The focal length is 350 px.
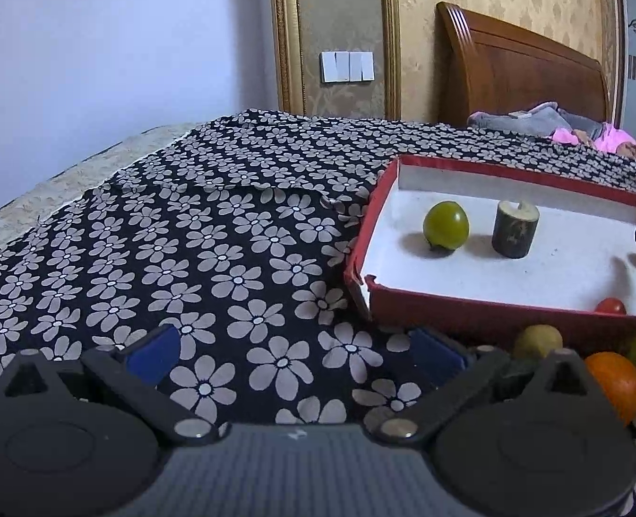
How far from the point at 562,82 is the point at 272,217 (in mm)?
1882

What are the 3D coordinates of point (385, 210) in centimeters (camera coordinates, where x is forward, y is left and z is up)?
(27.3, -5.3, 3.8)

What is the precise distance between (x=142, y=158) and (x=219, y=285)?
0.385m

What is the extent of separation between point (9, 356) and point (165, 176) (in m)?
0.304

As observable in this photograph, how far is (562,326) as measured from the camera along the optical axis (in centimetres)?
15.2

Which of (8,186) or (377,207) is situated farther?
(8,186)

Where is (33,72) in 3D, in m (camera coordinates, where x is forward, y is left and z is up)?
(0.513, 0.638, 0.414)

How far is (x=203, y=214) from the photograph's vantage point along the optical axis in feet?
1.028

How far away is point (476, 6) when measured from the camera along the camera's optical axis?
1036 mm

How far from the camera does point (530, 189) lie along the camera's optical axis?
295 mm

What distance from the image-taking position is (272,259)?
24.8 centimetres

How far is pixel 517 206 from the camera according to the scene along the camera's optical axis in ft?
0.780

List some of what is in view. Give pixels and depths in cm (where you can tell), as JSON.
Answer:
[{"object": "small red fruit", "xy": [610, 305]}, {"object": "white floor", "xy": [558, 267], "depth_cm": 22.5}, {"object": "orange fruit", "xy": [616, 385]}, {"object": "yellowish fruit", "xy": [537, 340], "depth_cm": 14.4}]

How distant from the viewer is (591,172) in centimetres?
41.2

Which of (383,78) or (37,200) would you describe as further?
(383,78)

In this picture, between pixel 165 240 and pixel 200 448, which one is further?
pixel 165 240

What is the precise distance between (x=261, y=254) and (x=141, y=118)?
2.385ft

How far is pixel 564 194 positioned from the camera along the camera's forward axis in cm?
28.5
